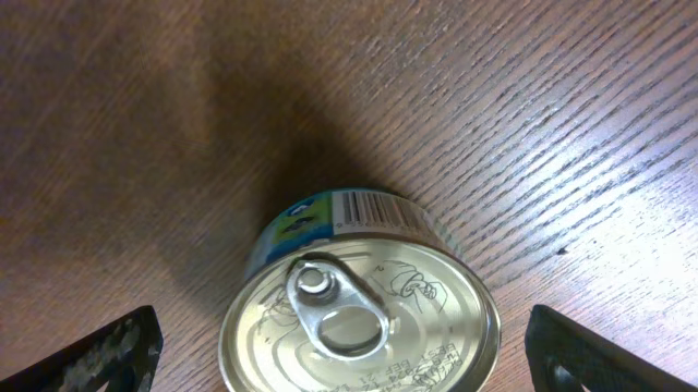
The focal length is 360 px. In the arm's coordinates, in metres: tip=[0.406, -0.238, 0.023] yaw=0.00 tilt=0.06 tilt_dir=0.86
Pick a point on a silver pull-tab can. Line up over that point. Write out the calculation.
Silver pull-tab can: pixel (360, 316)
Going straight down, the gripper lands at: (345, 324)
Error right in the image: about 0.004 m
Error up in the image: about 0.004 m
Image right, in the arm's axes = (cos(yaw), sin(yaw)) = (cos(0.00), sin(0.00)) = (1.000, 0.000)
Image up, in the arm's axes = (-sin(yaw), cos(yaw)) = (0.000, 1.000)
Move = error right * image right + error up * image up = 0.004 * (1.000, 0.000) + 0.004 * (0.000, 1.000) = (0.004, 0.004) m
Target = tip + move = (0.406, -0.238) + (0.004, 0.004) = (0.410, -0.234) m
Distance to move = sqrt(0.004^2 + 0.004^2) = 0.006 m
Lined up before moving (within 0.02 m)? 0.006 < 0.02, so yes
